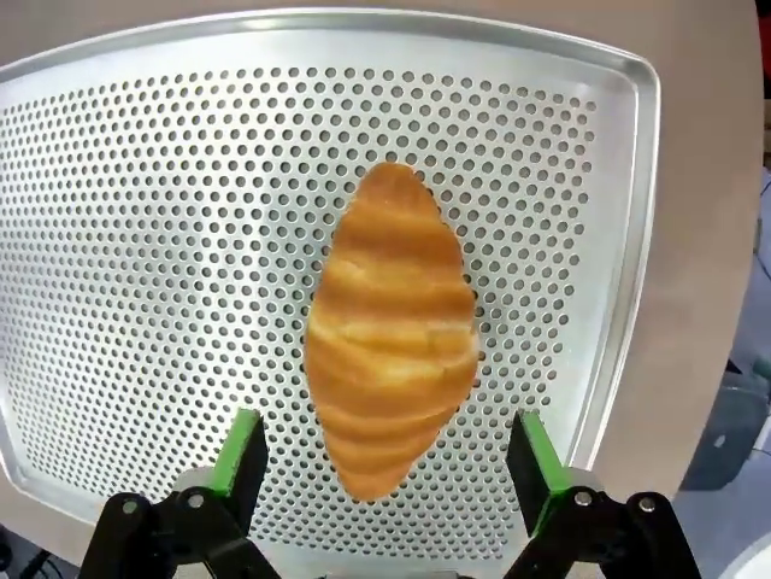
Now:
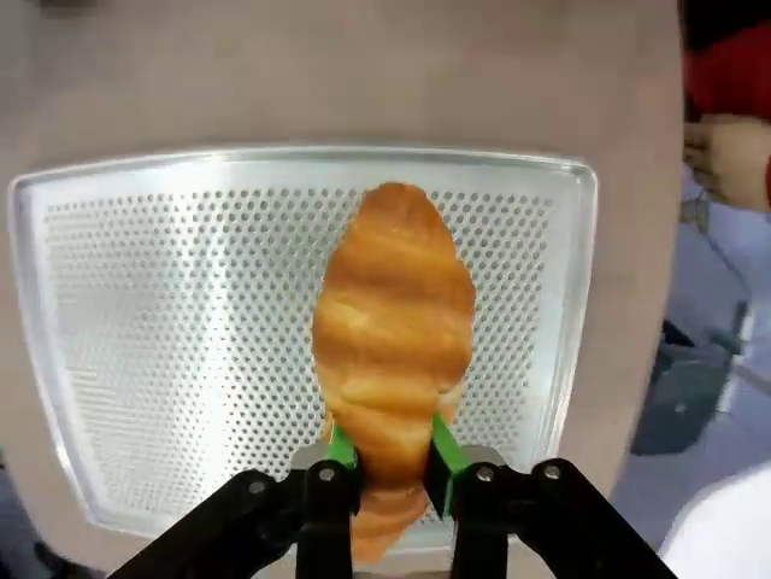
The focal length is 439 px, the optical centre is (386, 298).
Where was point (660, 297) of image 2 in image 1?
[744, 271]
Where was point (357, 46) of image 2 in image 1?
out of view
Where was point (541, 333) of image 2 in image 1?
[583, 301]
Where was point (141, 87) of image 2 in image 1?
out of view
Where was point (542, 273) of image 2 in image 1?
[588, 209]
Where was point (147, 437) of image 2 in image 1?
[64, 392]
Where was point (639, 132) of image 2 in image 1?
[712, 41]
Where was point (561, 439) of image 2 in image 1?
[598, 463]
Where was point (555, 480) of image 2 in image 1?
on the gripper
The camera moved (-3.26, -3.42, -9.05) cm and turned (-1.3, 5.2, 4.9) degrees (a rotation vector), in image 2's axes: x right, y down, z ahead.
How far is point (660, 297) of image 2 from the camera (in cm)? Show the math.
Same point in image 1: (744, 271)
Lens distortion: too large to triangulate
Depth ≈ 28.8 cm
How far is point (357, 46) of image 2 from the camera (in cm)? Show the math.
Same point in image 1: out of view, so can't triangulate
Depth ≈ 23.0 cm
